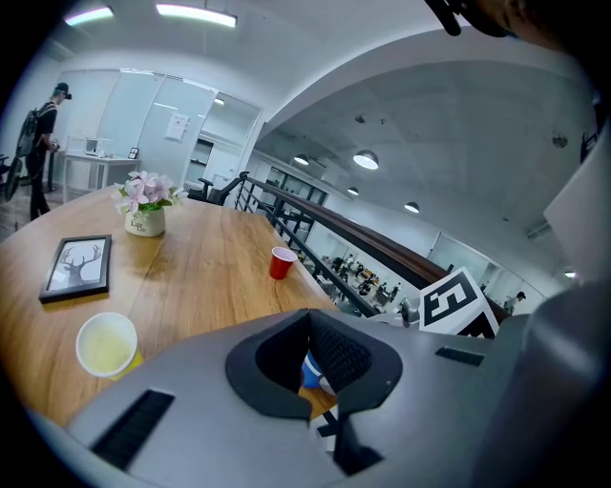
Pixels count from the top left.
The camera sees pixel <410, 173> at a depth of 3806 mm.
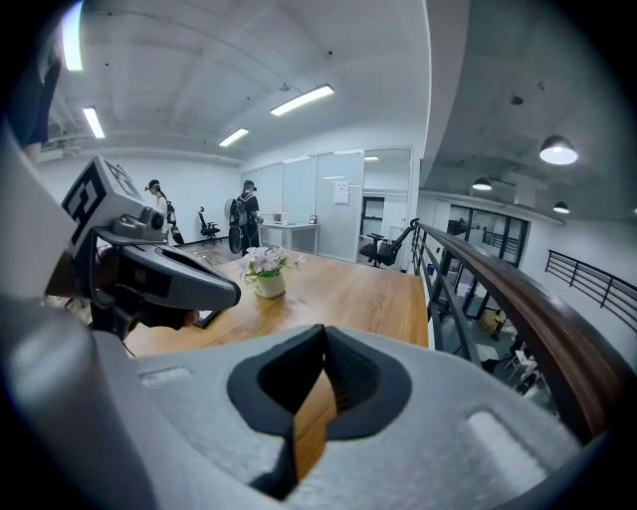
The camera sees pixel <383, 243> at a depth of 2277 mm.
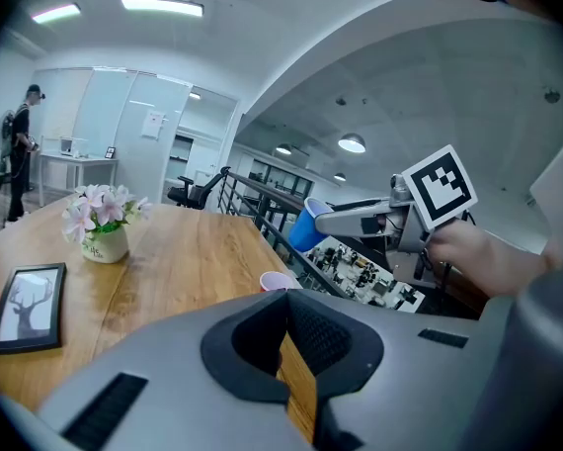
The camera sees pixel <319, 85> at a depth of 2308 mm.
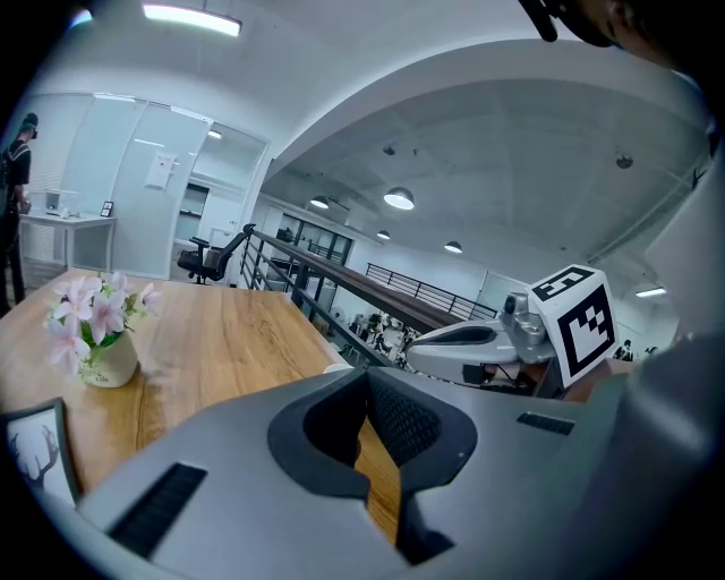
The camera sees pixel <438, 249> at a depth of 5660 mm.
